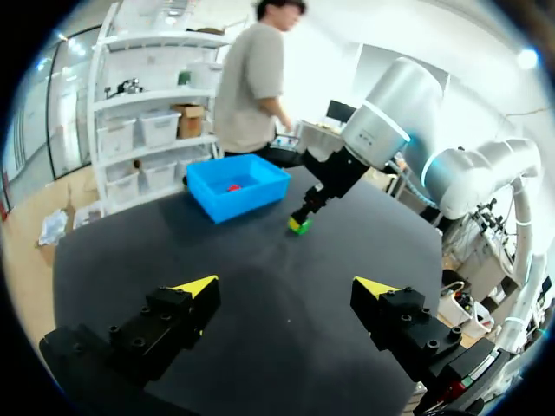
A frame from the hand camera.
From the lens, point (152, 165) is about 46 in away.
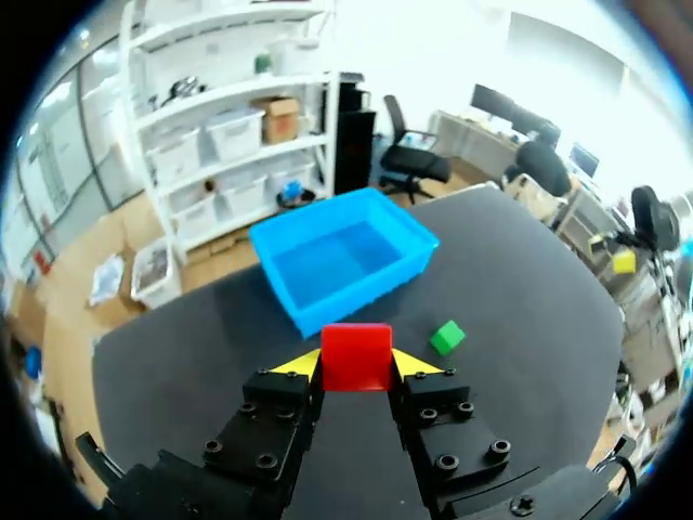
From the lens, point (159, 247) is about 42 in away.
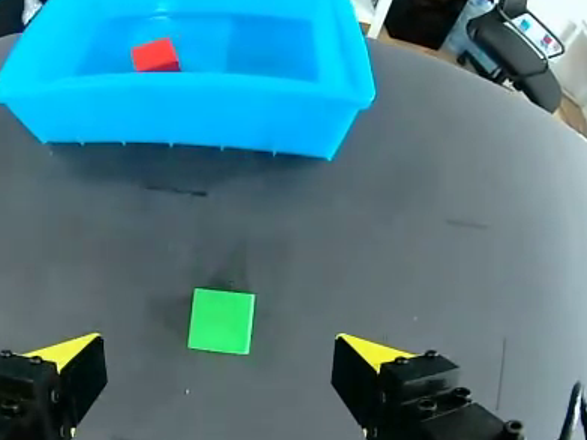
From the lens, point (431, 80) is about 10 in away.
